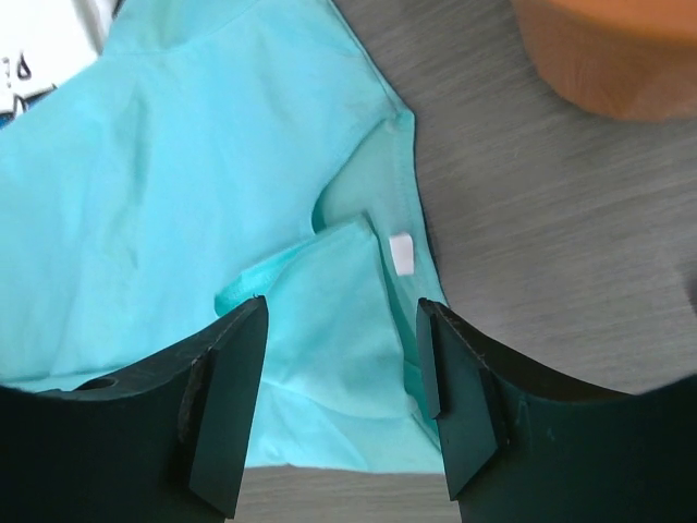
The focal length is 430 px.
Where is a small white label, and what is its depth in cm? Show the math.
Pixel: (400, 242)
Opposite edges: (399, 233), (406, 274)
Size in the image = sqrt((406 - 399)^2 + (274 - 233)^2) = 42 px
Physical size ≈ 2.7 cm
Distance = focal length * physical size / size in the image = 430 * 2.7 / 42 = 27.6 cm
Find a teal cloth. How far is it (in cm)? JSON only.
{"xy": [225, 162], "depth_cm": 33.6}
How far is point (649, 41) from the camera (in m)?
0.111
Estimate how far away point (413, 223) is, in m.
0.278
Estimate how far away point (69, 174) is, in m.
0.384
